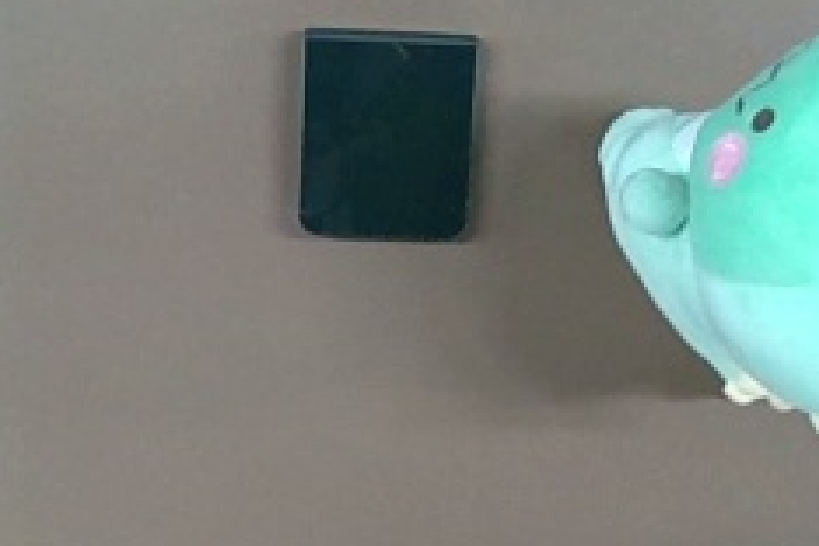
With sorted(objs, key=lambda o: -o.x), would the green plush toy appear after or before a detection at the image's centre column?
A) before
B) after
A) before
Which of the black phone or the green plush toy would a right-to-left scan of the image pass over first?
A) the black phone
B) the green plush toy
B) the green plush toy
